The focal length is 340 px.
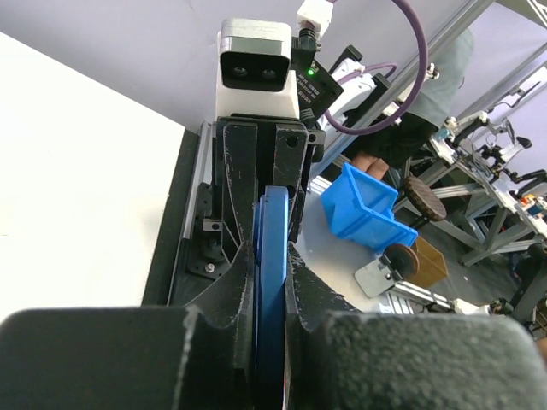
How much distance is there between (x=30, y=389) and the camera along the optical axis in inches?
1.17

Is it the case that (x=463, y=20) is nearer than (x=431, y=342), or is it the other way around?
(x=431, y=342)

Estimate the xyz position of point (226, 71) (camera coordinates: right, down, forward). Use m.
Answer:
(-0.030, -0.086, 0.207)

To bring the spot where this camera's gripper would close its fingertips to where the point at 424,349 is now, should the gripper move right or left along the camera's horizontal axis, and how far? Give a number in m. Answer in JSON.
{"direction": "right", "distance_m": 0.016}

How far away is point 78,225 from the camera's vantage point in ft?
1.446

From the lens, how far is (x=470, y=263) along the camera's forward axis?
3.580 m

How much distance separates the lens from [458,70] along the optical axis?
1.884 metres

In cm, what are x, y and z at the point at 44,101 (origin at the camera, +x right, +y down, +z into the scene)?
(-37.0, -17.5, 53.2)

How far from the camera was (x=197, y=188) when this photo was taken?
621 millimetres

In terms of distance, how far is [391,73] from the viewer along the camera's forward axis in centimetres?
69.0

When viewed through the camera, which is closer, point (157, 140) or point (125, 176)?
point (125, 176)

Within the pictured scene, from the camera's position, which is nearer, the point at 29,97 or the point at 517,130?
the point at 29,97

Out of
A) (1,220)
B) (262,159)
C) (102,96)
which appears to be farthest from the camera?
(102,96)

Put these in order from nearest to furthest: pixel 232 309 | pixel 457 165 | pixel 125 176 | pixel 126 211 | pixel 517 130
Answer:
pixel 232 309 < pixel 126 211 < pixel 125 176 < pixel 457 165 < pixel 517 130

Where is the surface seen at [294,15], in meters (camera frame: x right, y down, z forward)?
(0.035, -0.367, 0.627)

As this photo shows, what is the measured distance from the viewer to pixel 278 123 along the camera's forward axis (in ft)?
0.758

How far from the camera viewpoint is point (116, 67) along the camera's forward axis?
670 millimetres

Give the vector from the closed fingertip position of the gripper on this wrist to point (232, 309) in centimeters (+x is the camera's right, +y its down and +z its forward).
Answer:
(-0.8, 0.6, -7.3)

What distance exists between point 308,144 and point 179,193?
0.394 meters

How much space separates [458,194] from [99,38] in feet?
10.772

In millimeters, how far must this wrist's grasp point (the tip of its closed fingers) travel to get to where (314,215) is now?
675

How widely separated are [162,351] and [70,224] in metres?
0.479

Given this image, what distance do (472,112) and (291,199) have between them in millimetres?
3135

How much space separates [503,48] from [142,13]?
2798mm

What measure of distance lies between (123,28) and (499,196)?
123.22 inches

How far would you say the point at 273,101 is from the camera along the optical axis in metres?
0.232

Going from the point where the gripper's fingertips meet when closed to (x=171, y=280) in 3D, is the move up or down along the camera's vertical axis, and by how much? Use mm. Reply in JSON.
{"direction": "down", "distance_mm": 83}
